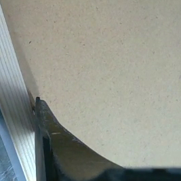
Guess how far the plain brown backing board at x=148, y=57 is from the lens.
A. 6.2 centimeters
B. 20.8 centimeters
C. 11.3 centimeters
B
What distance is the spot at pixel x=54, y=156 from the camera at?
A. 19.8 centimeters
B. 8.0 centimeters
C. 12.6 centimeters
B
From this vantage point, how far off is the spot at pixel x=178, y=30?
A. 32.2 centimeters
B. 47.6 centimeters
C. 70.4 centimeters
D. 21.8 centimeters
D
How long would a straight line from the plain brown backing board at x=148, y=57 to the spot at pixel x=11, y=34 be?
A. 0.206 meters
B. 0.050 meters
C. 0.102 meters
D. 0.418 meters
C
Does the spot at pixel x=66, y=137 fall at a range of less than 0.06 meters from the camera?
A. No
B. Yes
A
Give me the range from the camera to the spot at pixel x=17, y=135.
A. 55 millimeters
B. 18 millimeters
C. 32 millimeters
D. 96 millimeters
D
